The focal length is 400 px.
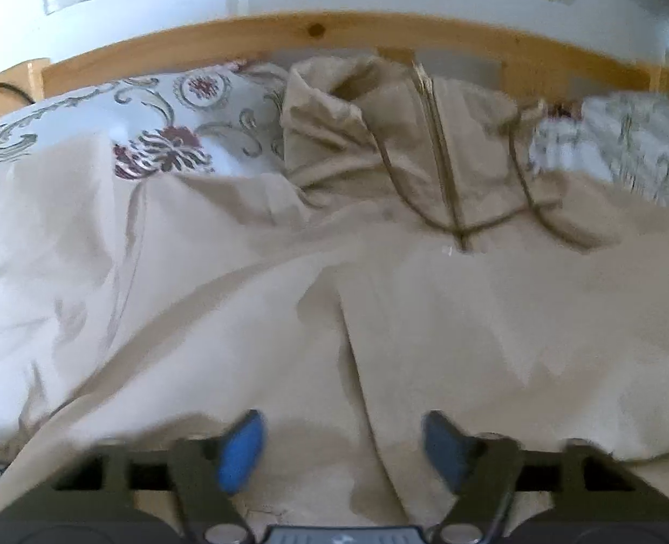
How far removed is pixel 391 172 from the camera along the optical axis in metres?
0.308

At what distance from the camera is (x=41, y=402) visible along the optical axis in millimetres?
131

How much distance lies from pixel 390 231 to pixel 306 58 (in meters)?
0.319

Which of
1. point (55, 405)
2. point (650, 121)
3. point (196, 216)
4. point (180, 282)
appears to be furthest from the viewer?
point (650, 121)

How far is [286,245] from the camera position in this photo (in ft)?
0.922

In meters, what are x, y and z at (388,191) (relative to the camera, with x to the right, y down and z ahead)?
(0.042, -0.063, 0.309)

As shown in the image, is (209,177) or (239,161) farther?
(239,161)

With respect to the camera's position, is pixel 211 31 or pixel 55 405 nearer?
pixel 55 405

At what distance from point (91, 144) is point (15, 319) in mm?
124

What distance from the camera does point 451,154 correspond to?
11.78 inches

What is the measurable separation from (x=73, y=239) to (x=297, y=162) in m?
0.198

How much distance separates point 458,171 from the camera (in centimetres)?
30.1

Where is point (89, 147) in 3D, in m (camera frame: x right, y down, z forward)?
(-0.159, -0.086, 0.218)

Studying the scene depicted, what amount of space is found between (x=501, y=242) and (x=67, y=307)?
287mm

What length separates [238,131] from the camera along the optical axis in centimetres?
39.3

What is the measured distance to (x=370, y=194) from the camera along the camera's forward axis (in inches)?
12.27

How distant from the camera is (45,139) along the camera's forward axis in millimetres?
257

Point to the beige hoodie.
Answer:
(394, 282)
